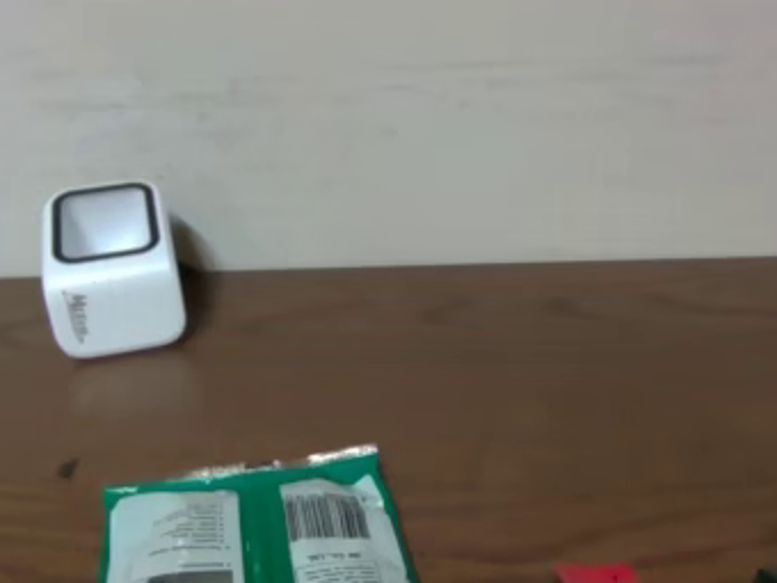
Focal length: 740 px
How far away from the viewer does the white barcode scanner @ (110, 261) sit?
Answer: That's 49.0 cm.
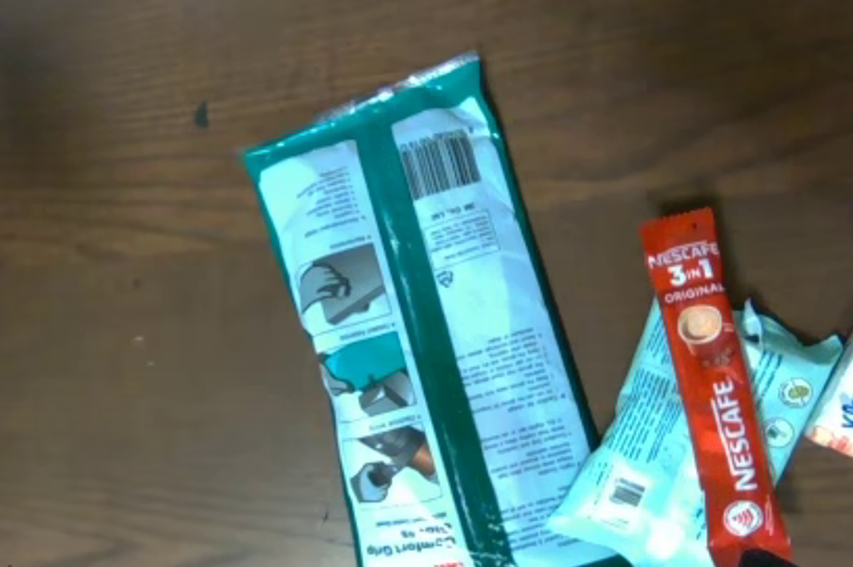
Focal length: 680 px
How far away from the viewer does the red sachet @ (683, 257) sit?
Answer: That's 29.6 cm.
